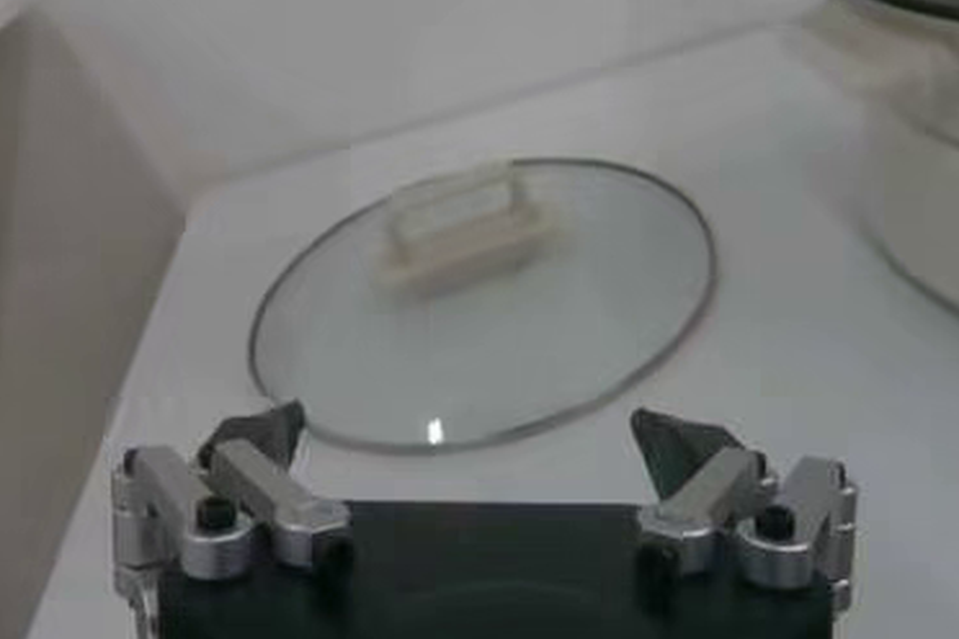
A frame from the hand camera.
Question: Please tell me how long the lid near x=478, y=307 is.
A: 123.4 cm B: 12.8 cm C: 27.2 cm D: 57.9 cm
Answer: C

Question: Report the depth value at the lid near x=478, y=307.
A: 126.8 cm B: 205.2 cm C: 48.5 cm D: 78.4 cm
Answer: C

